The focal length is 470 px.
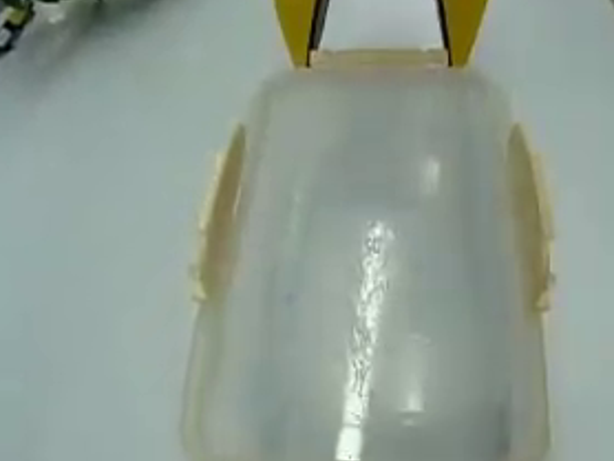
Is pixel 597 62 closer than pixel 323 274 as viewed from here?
No

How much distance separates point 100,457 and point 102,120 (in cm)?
30.0

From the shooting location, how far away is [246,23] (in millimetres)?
440

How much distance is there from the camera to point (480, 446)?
0.155m

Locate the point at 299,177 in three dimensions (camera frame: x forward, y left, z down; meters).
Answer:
(0.224, 0.004, -0.025)

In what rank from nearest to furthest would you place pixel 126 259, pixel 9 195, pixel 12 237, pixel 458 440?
1. pixel 458 440
2. pixel 126 259
3. pixel 12 237
4. pixel 9 195

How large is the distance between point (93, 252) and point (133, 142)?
0.106m

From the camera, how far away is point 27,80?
0.539m

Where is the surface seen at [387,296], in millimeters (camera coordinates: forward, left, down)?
(190, -33, 27)

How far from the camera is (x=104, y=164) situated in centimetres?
35.8

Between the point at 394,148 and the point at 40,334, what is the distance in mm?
251

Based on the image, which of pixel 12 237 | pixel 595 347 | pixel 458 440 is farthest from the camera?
pixel 12 237

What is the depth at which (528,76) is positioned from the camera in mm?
309

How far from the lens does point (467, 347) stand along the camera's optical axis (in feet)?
0.575

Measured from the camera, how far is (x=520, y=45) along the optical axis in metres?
0.335

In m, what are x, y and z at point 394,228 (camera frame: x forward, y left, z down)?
(0.206, -0.038, -0.001)

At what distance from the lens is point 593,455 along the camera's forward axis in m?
0.160

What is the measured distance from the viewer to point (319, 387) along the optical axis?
17.6cm

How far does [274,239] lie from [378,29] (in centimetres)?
25.7

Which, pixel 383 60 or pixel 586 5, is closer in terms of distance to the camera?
pixel 383 60

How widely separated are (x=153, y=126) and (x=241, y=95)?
0.253 ft

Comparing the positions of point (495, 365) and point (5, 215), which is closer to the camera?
point (495, 365)

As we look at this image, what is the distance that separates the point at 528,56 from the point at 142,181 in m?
0.309
